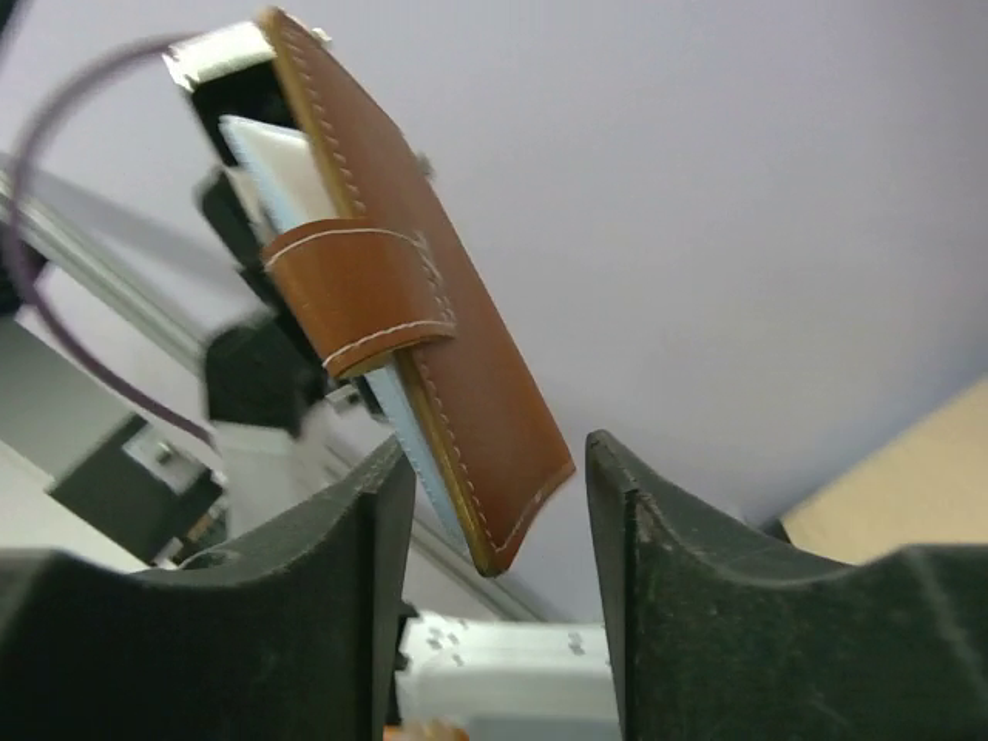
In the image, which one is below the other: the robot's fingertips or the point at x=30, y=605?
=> the point at x=30, y=605
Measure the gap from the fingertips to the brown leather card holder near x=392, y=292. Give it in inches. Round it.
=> 2 in
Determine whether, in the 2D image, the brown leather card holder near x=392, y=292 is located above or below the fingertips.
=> above
